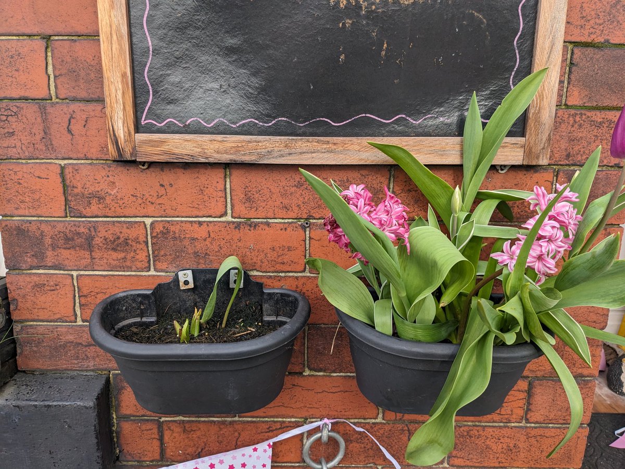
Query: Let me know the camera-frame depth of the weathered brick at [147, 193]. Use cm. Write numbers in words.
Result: seventy-seven centimetres
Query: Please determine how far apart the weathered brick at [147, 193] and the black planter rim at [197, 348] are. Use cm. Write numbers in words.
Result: twenty-seven centimetres
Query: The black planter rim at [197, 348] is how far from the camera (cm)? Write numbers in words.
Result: sixty-two centimetres
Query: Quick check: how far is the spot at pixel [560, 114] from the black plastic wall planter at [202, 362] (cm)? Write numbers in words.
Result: sixty centimetres
